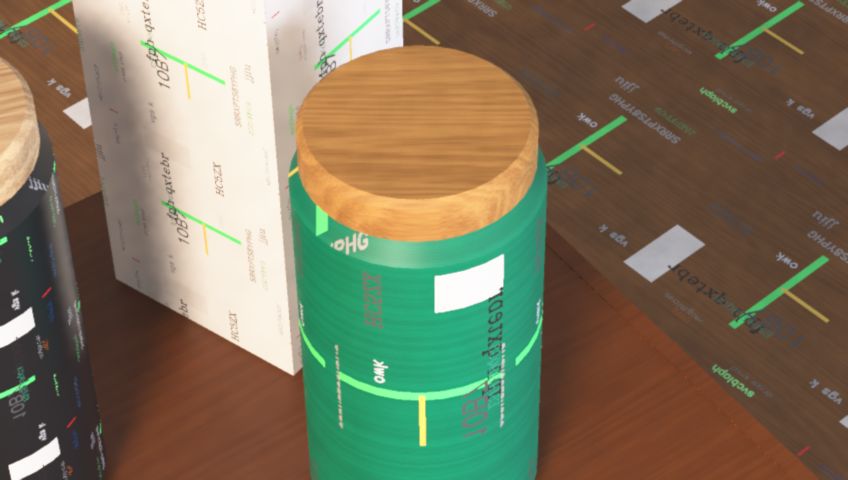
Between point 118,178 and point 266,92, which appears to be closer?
point 266,92

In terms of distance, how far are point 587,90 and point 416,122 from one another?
953mm

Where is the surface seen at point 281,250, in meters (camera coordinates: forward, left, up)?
(0.684, 0.043, -0.003)

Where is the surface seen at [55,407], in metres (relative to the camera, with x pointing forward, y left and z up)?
(0.640, 0.104, -0.047)

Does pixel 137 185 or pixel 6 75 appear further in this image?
pixel 137 185

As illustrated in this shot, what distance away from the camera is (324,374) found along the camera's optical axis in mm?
632

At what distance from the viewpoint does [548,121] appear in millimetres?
1516

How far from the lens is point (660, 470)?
69.6 cm

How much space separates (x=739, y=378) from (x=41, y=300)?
0.800 m

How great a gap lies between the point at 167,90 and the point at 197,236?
5.8 cm

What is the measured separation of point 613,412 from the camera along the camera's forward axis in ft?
2.337

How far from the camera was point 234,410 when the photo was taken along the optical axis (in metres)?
0.715

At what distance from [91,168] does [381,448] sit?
34.72 inches

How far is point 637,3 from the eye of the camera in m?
1.601

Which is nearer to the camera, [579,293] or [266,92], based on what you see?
[266,92]

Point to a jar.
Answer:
(419, 268)

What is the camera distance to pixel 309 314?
2.040 feet

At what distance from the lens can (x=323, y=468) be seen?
0.666 meters
